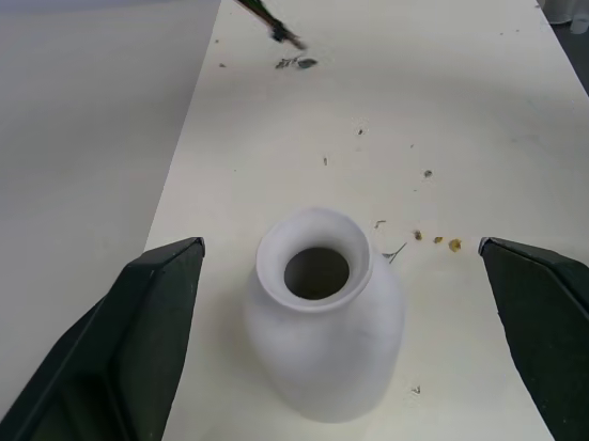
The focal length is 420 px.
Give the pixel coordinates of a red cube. This photo doesn't show any red cube.
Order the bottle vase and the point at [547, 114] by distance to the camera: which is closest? the bottle vase
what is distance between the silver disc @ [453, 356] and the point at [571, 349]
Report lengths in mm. I don't see any silver disc in this image.
